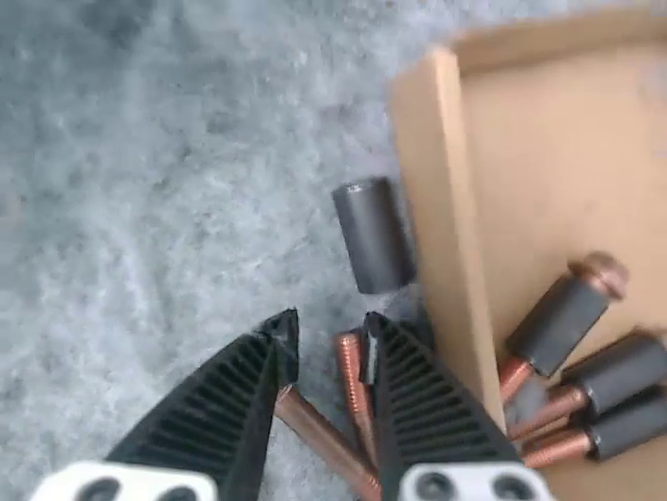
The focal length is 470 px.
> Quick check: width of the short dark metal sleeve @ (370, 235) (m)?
About 0.021 meters.
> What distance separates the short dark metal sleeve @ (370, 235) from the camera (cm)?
About 14.9 centimeters.
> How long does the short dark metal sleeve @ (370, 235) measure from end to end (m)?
About 0.038 meters.
